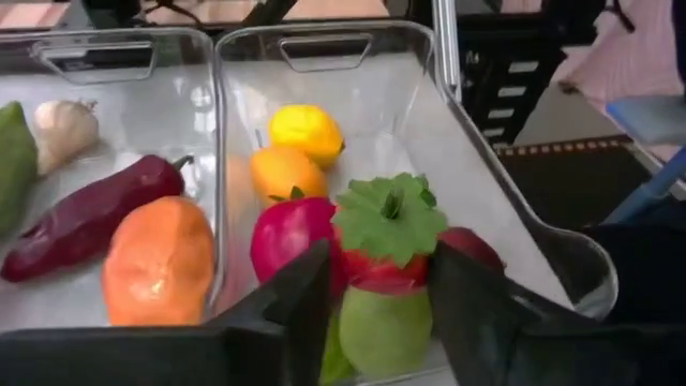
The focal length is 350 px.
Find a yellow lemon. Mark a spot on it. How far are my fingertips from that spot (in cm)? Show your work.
Where the fingertips would meet: at (378, 257), depth ≈ 11.0 cm
Yellow lemon: at (303, 128), depth ≈ 27.8 cm
Forward = object depth - fingertip depth = 27.8 - 11.0 = 16.8 cm
Right of the fingertips ≈ -4.4 cm
Down from the fingertips ≈ -7.4 cm
Distance = √(forward² + right² + down²) = √(16.8² + (-4.4)² + (-7.4)²) = 18.9 cm
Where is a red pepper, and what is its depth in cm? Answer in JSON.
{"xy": [65, 240], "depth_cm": 22.4}
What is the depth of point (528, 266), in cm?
26.3
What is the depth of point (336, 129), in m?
0.29
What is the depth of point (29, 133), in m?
0.28
